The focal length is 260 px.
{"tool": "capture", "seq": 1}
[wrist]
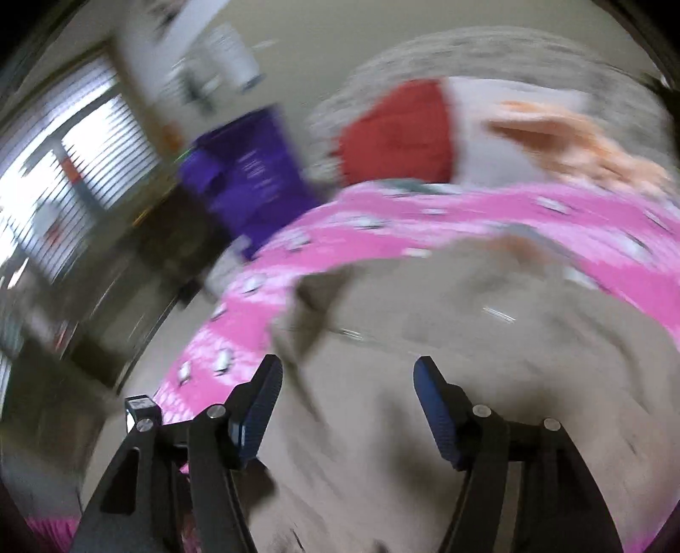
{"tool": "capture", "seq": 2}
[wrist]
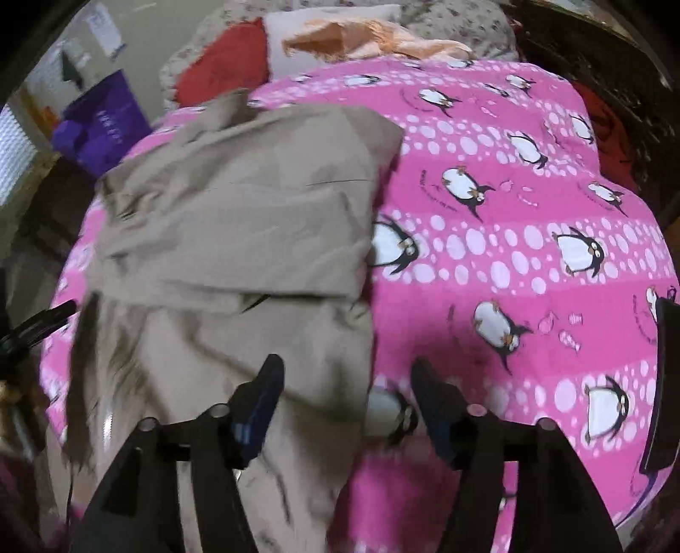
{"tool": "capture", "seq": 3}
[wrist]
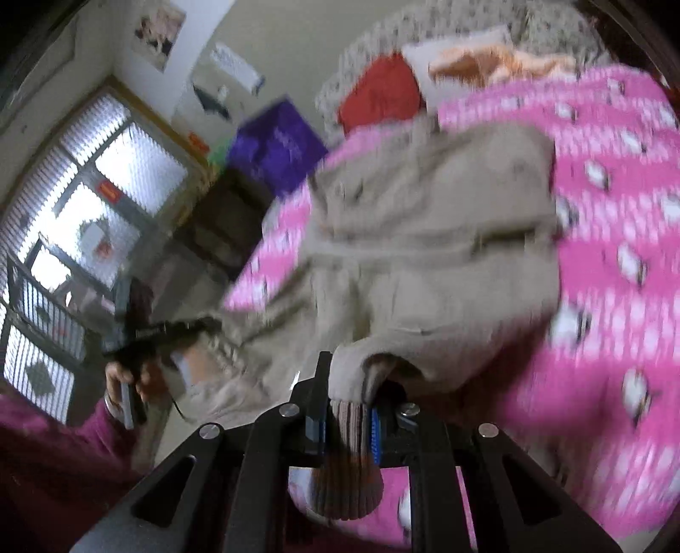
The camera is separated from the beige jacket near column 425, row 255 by 31.3cm.
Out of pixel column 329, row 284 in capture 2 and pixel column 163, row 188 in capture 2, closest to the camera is pixel column 329, row 284 in capture 2.
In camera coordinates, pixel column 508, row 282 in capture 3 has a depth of 23.6cm.
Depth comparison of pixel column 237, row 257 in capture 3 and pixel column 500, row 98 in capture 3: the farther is pixel column 237, row 257 in capture 3.
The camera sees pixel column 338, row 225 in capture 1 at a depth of 37.1cm.
